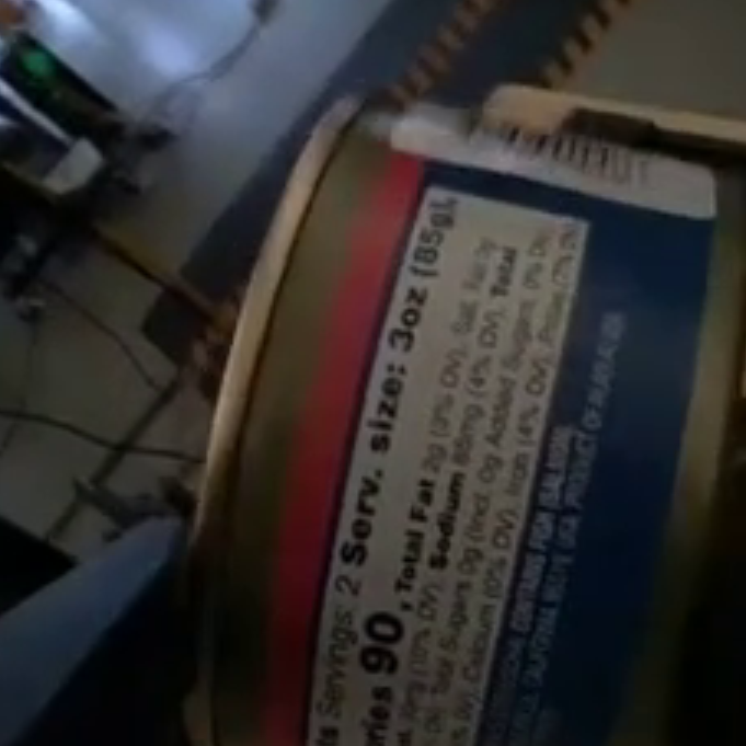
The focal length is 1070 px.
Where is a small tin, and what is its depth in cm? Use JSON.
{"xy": [484, 369], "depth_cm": 8.9}
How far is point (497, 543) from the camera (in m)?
0.088
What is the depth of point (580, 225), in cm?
9.4
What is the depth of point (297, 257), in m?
0.092
